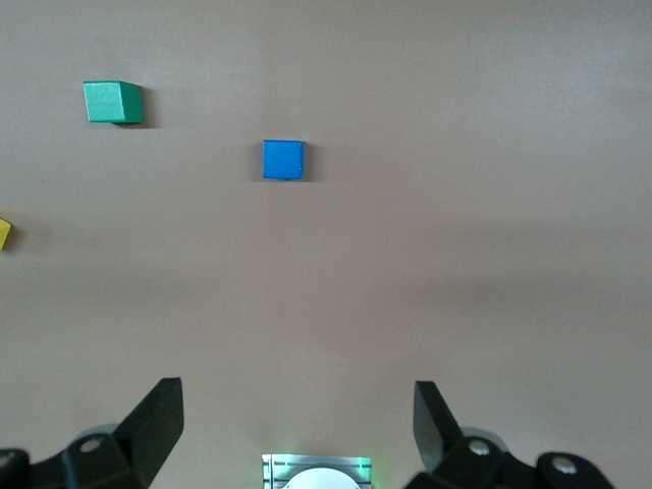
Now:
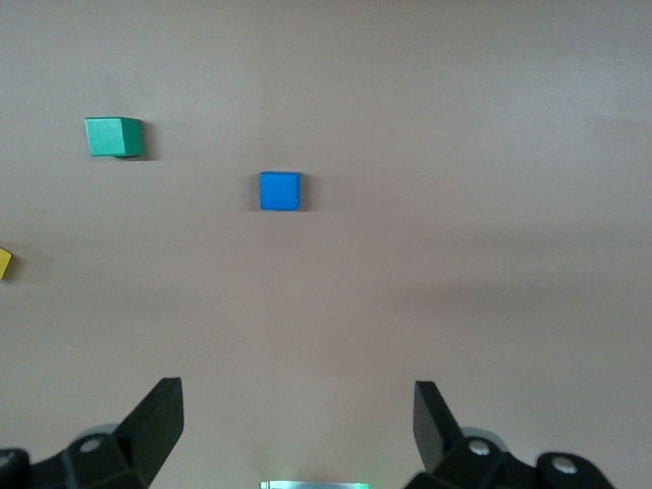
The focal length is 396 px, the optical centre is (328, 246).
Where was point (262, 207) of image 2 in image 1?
[265, 176]
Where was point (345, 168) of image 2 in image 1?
[350, 137]
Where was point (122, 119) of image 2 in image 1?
[121, 84]
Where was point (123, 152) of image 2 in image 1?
[123, 118]
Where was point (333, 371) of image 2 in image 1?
[336, 345]
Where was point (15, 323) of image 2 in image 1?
[16, 294]
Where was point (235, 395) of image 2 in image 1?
[237, 369]
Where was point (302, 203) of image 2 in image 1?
[305, 172]
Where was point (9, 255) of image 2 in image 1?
[9, 225]
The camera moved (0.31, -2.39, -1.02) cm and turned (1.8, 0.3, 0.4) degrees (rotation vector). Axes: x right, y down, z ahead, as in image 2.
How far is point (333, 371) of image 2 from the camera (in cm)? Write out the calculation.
Same point in image 1: (336, 345)
Lens distortion: small
With the camera's turn undone = (336, 345) rotated by (-1.8, -0.3, -0.4) degrees = (335, 358)
Disparity in y = 358 - 371 = -13 px
Pixels from centre = 358 - 246 = 112 px
Depth = (focal length × move down - pixels from centre × move ahead) / disparity = (396 × (-2.39) - 112 × (-1.02)) / (-13) = (-946.44 - (-114.24)) / (-13) = -832.2 / (-13) = 64.0 cm
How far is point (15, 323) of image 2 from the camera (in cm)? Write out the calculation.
Same point in image 1: (16, 294)
Lens distortion: small
With the camera's turn undone = (16, 294) rotated by (-1.8, -0.3, -0.4) degrees = (12, 309)
Disparity in y = 309 - 323 = -14 px
Pixels from centre = 309 - 246 = 63 px
Depth = (focal length × move down - pixels from centre × move ahead) / disparity = (396 × (-2.39) - 63 × (-1.02)) / (-14) = (-946.44 - (-64.26)) / (-14) = -882.18 / (-14) = 63.0 cm
